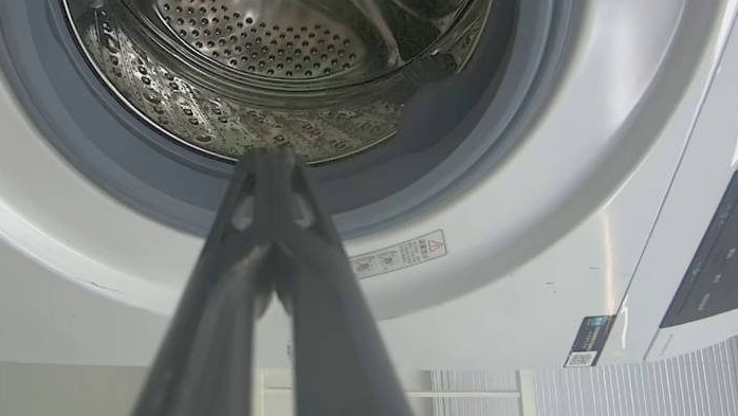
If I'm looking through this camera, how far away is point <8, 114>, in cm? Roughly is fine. Roughly 31 cm
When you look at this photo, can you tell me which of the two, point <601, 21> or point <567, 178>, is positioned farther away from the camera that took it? Point <567, 178>
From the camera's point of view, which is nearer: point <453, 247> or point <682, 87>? Point <682, 87>
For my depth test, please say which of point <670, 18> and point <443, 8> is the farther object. Point <443, 8>
